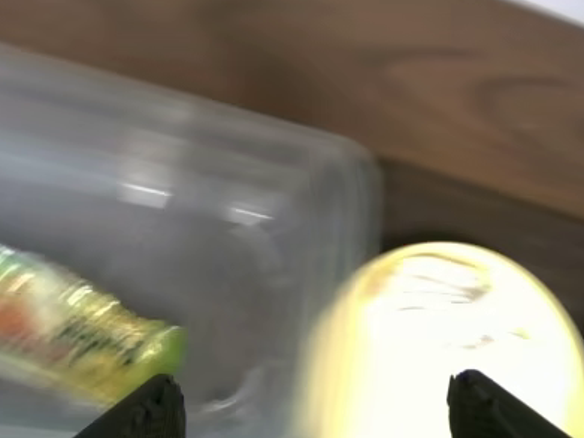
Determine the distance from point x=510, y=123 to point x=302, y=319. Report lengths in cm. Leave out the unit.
22.5
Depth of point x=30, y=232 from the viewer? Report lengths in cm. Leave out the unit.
25.8
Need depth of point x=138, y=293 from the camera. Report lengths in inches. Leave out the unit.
10.3
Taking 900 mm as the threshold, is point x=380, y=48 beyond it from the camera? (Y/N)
N
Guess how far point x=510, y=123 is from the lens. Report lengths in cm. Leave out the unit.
36.5
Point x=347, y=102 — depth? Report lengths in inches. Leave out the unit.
13.1
